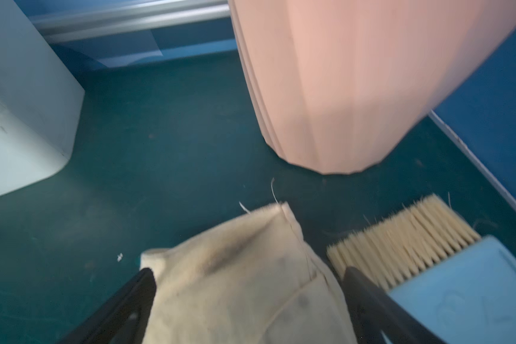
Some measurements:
Aligning the TCP with the beige glove requires a shift to the left.
The gripper's remaining advance to be level with the beige glove is 4 cm.
From the end effector fingertips to the blue-handled brush it is 15 cm.
